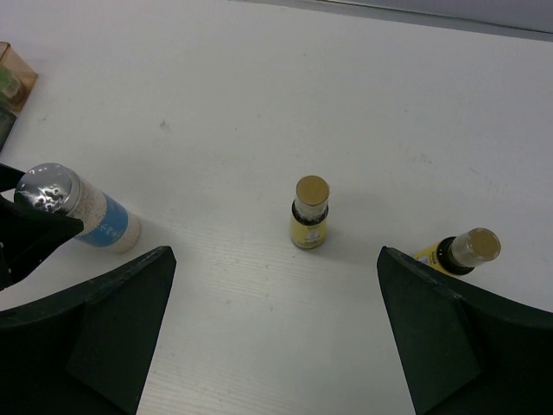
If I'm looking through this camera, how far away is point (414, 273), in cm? 10.8 cm
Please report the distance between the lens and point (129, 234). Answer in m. 0.423 m
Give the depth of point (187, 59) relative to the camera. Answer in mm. 540 mm
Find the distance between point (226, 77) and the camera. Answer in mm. 523 mm
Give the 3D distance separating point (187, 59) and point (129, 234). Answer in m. 0.298 m
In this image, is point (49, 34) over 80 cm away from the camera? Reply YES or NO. NO
